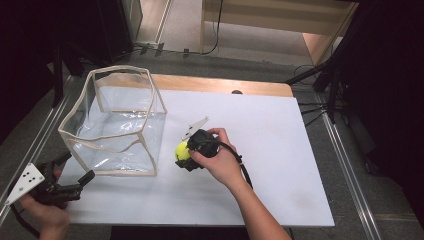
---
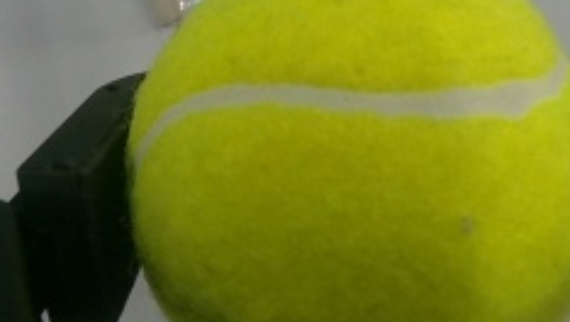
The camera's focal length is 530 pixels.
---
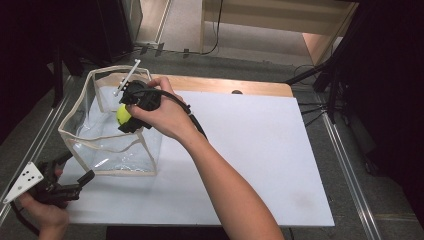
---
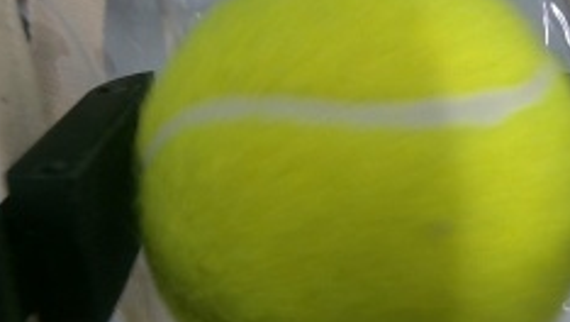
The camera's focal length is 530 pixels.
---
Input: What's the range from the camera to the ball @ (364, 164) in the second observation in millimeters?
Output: About 58 mm.
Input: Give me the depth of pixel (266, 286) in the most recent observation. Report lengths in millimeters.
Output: I'd say 62 mm.
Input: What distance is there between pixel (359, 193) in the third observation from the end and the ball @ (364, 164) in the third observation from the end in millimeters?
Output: Roughly 3 mm in a straight line.
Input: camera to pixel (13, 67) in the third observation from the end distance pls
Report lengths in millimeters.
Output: 193 mm from the camera.
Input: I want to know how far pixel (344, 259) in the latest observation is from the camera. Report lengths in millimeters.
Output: Estimated at 59 mm.
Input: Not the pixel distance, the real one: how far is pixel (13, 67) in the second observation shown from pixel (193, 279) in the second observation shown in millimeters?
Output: About 163 mm, straight-line.
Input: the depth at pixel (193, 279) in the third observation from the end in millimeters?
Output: I'd estimate 65 mm.
